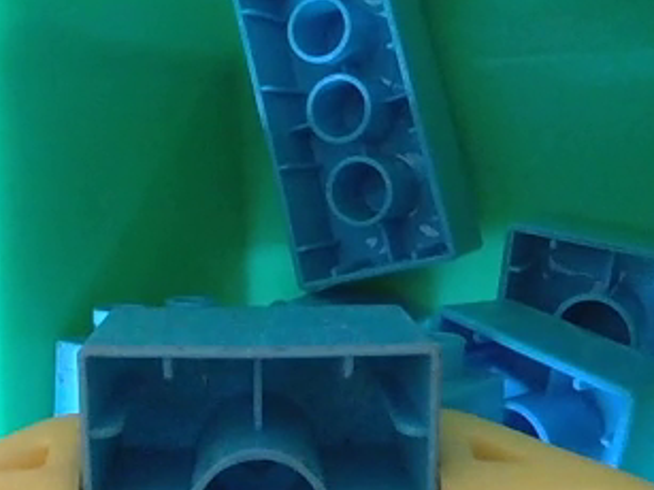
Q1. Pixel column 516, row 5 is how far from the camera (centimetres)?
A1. 15.9 centimetres.

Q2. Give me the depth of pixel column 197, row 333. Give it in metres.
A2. 0.080 metres.

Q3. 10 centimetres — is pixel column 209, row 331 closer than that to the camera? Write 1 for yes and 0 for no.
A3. 1

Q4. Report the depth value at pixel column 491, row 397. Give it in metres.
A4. 0.116 metres.

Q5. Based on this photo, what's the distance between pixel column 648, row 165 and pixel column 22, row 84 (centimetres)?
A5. 10.9 centimetres.

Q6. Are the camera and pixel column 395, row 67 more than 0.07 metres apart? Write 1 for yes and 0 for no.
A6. 1

